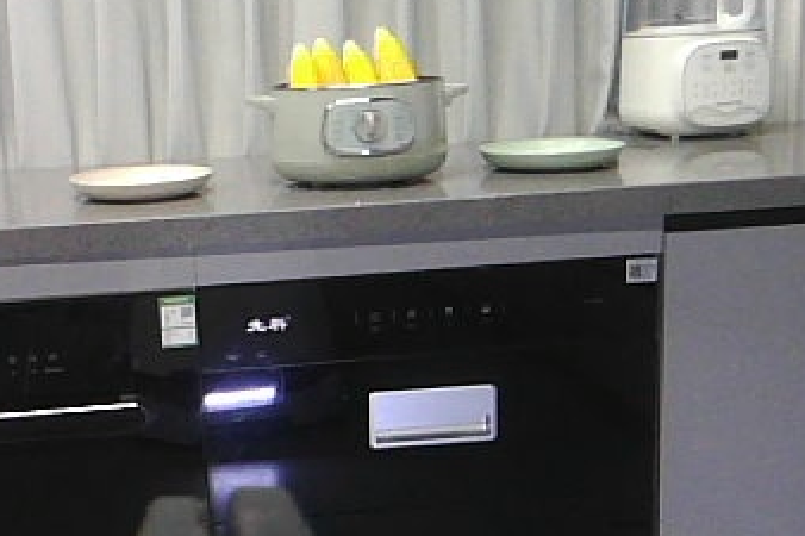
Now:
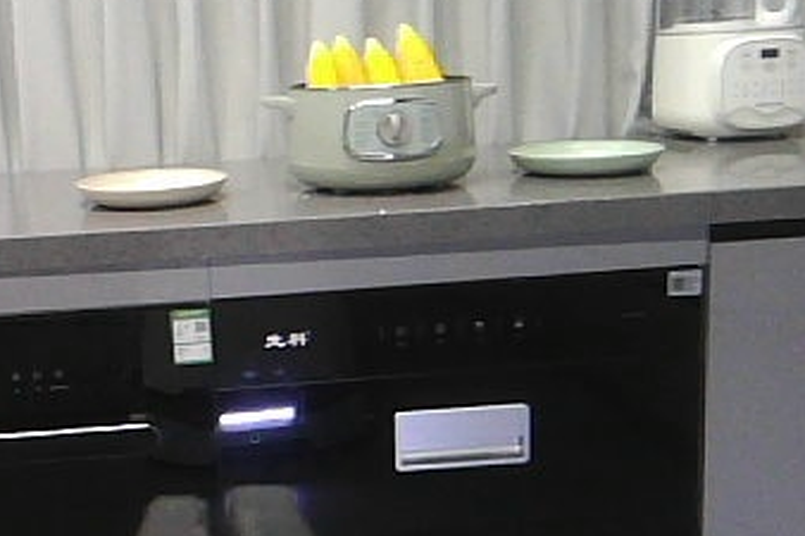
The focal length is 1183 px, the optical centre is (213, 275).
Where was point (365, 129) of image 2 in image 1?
[342, 127]
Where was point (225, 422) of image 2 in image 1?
[209, 402]
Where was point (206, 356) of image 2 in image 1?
[191, 340]
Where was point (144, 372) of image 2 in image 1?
[133, 356]
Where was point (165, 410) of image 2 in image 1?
[153, 391]
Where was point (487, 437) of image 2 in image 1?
[456, 416]
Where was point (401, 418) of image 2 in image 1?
[375, 398]
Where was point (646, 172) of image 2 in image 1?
[609, 168]
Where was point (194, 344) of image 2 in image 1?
[180, 328]
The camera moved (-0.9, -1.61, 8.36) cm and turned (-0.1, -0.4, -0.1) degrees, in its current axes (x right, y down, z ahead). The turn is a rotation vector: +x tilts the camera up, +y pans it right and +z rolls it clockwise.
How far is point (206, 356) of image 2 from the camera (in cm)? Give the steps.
Same point in image 1: (191, 340)
Lens distortion: small
With the camera's turn undone = (191, 340) rotated by (0.1, 0.4, 0.1) degrees = (199, 338)
Parallax in y = 338 - 356 = -18 px
Pixels from centre = 338 - 275 = 63 px
Depth = (focal length × move down - pixels from centre × move ahead) / parallax = (1183 × (-1.61) - 63 × 8.36) / (-18) = (-1904.63 - 526.68) / (-18) = -2431.31 / (-18) = 135.1 cm
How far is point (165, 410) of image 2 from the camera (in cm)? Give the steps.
Same point in image 1: (153, 391)
Lens distortion: small
With the camera's turn undone = (153, 391) rotated by (0.1, 0.4, 0.1) degrees = (161, 389)
Parallax in y = 389 - 410 = -21 px
Pixels from centre = 389 - 275 = 114 px
Depth = (focal length × move down - pixels from centre × move ahead) / parallax = (1183 × (-1.61) - 114 × 8.36) / (-21) = (-1904.63 - 953.04) / (-21) = -2857.67 / (-21) = 136.1 cm
